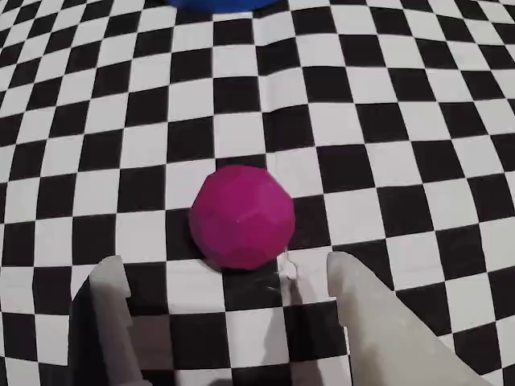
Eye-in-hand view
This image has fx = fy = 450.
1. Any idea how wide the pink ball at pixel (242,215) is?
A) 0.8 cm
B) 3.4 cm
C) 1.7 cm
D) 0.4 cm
B) 3.4 cm
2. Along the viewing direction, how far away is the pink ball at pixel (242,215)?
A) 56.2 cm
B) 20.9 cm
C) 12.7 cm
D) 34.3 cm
C) 12.7 cm
